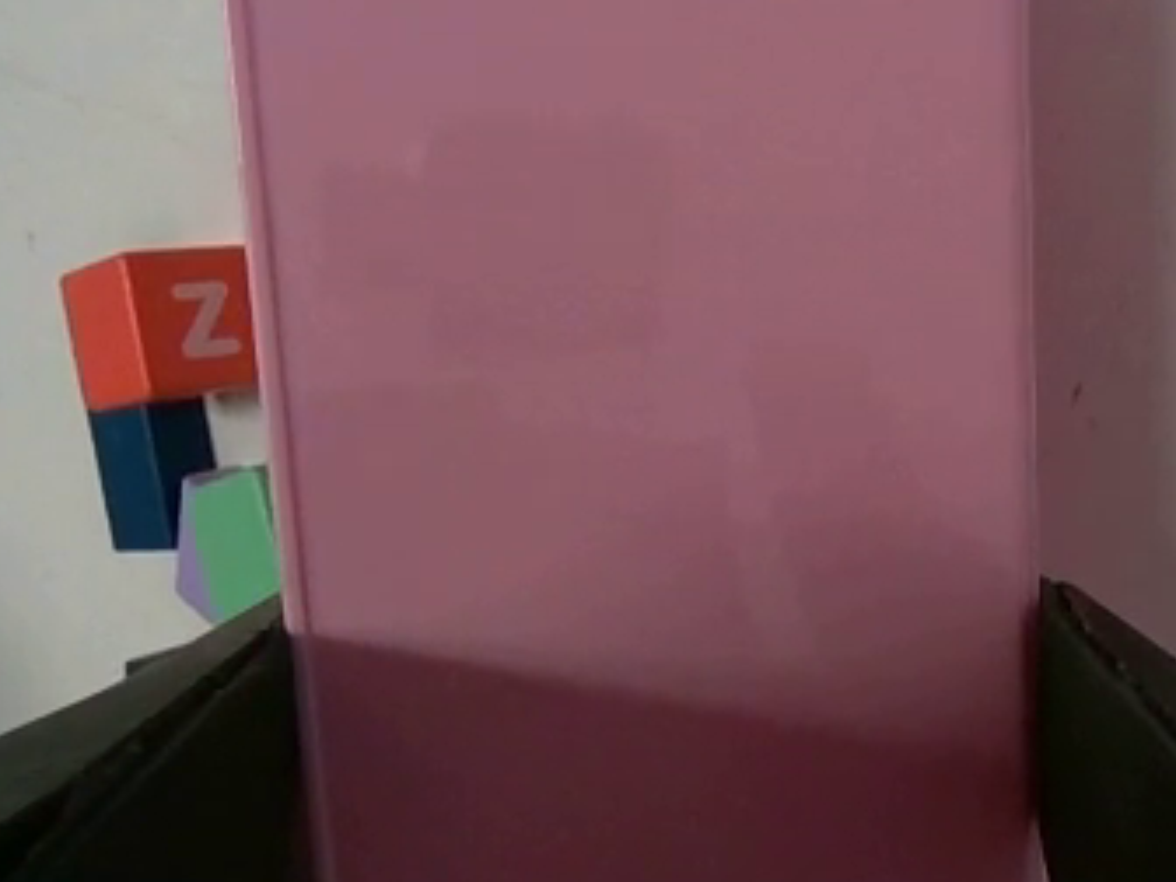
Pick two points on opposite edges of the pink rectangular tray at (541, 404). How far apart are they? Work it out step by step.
Actual size: about 6.7 cm
Edges: (271, 413), (1026, 389)
Size in pixels = sqrt((1026 - 271)^2 + (413 - 389)^2) = 755 px
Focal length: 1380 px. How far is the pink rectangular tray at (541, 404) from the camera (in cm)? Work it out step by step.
Distance from the camera = focal length * actual size / size in pixels = 1380 * 6.7 / 755 = 12.2 cm
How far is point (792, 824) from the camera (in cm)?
12.8
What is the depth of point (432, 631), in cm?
12.2
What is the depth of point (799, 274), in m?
0.121
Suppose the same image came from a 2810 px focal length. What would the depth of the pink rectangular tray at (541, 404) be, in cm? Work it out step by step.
Distance from the camera = focal length * actual size / size in pixels = 2810 * 6.7 / 755 = 24.9 cm
